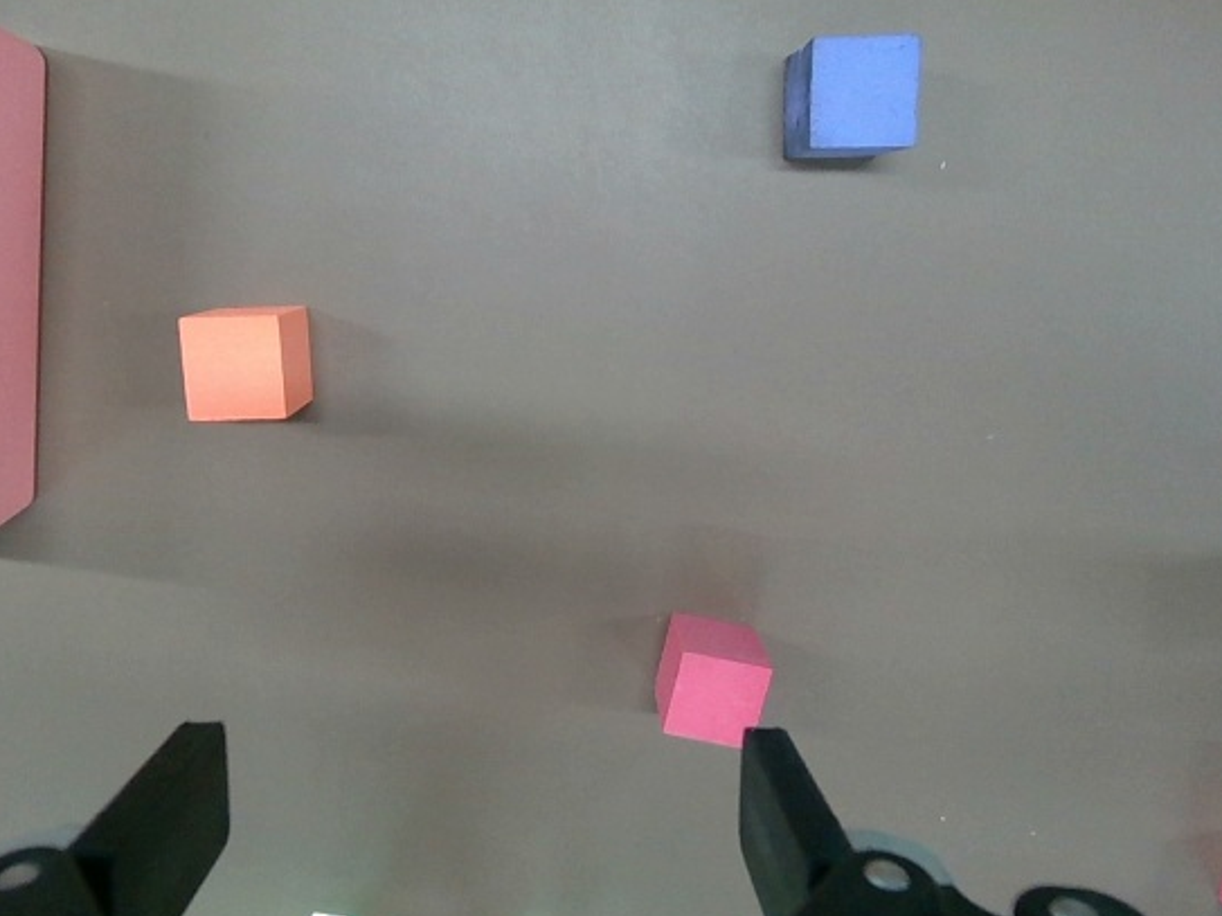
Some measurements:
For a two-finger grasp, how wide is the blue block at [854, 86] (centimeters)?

7.2 centimeters

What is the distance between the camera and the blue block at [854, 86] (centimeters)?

47.2 centimeters

